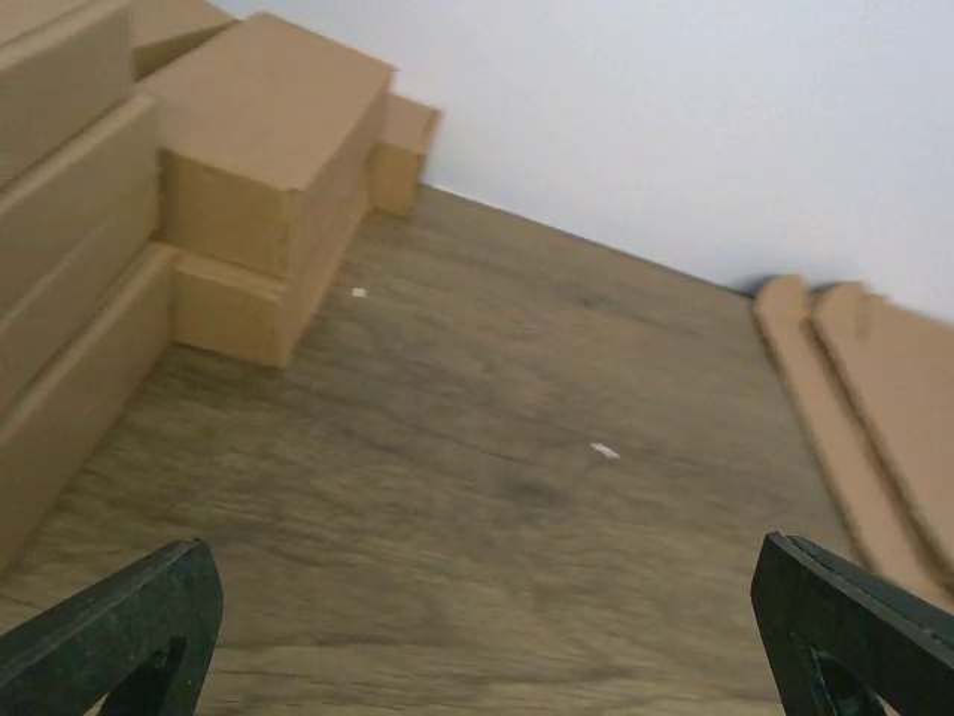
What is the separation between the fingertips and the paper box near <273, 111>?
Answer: 27.4 centimetres
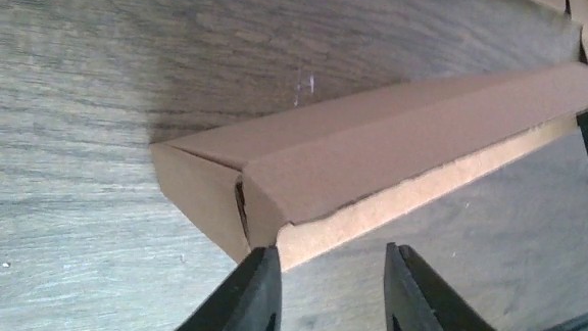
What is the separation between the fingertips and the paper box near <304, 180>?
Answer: 2.8 centimetres
